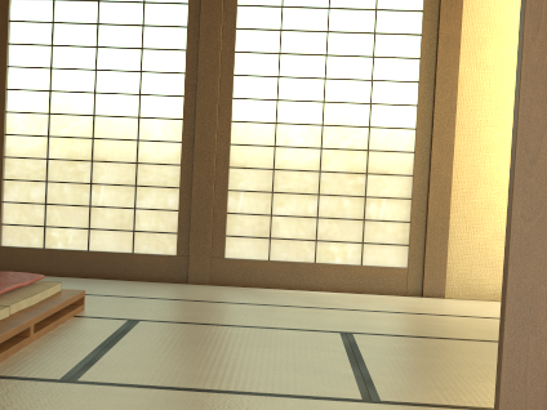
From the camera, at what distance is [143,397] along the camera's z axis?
139 inches

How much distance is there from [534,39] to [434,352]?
3.57m

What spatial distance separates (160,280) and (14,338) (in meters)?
3.12

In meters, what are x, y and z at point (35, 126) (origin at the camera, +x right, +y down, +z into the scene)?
(-1.58, -0.52, 7.52)

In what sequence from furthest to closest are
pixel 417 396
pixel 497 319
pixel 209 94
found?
1. pixel 209 94
2. pixel 497 319
3. pixel 417 396

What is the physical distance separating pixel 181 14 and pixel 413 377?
3.91 metres

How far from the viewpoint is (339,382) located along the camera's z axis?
4036 mm

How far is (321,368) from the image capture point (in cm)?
432

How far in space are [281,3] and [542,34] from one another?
20.1 feet

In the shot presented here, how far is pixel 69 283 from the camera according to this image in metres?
7.04

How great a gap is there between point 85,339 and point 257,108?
3123 mm

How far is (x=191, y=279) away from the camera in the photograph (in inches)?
294

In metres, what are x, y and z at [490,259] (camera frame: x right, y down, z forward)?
(1.38, 0.36, 7.49)

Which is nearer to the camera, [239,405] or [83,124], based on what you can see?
[239,405]

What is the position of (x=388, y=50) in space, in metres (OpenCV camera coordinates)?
(0.73, -0.99, 7.48)

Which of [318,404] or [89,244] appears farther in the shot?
[89,244]

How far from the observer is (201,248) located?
746 cm

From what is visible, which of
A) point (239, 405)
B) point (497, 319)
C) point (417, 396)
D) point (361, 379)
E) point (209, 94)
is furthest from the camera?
point (209, 94)

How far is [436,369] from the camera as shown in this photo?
4.46 metres

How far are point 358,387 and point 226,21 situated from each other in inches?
157

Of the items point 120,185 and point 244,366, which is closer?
point 244,366

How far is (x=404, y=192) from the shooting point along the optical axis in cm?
750

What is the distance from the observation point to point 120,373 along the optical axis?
394 centimetres
